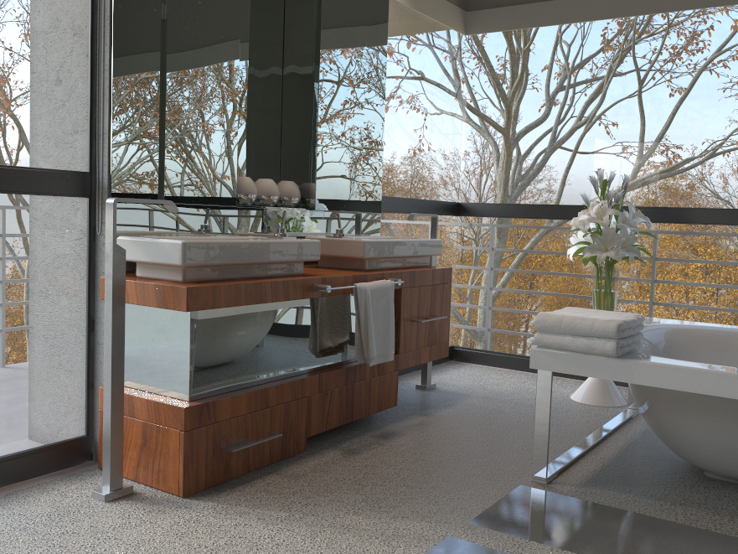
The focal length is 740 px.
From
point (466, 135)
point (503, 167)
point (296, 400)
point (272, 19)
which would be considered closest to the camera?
point (296, 400)

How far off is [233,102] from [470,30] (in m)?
2.28

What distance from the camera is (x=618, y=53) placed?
1725cm

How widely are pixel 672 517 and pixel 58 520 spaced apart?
196 centimetres

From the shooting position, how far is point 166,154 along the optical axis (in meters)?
2.89

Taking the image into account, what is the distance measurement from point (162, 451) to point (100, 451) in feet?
1.13

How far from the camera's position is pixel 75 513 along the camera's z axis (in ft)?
7.69

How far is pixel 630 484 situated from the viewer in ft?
9.05

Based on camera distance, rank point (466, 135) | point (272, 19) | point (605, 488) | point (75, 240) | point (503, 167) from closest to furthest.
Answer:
point (605, 488)
point (272, 19)
point (75, 240)
point (466, 135)
point (503, 167)

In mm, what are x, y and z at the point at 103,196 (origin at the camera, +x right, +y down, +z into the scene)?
(-969, -294, 2730)

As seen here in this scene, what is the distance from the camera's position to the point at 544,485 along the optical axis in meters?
2.72

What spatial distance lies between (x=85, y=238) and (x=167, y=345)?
4.15 metres

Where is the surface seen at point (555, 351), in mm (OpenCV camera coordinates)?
(678, 271, 2686)

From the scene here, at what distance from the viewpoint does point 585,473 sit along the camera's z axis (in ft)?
9.42

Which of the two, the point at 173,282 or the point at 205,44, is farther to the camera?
the point at 205,44

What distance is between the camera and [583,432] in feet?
11.2

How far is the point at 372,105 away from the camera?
4.04m

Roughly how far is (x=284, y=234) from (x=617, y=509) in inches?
65.5

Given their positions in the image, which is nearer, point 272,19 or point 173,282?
point 173,282

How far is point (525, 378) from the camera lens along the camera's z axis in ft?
15.1

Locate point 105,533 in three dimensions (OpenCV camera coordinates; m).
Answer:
(-0.78, 0.75, 2.21)

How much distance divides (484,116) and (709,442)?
14060 millimetres

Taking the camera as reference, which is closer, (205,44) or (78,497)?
(78,497)
